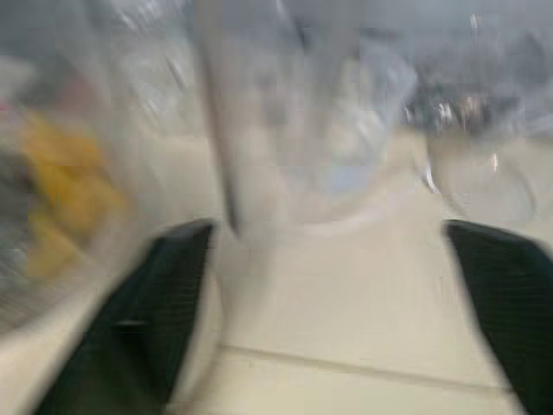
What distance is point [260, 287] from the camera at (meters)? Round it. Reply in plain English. Point [260, 287] is at a depth of 0.26 m.
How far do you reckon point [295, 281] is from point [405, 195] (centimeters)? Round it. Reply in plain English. The 3D distance between point [295, 281] and point [405, 195] comes to 14 cm.
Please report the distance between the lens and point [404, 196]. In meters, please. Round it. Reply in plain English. Point [404, 196] sits 0.33 m from the camera.
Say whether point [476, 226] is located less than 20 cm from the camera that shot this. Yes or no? yes
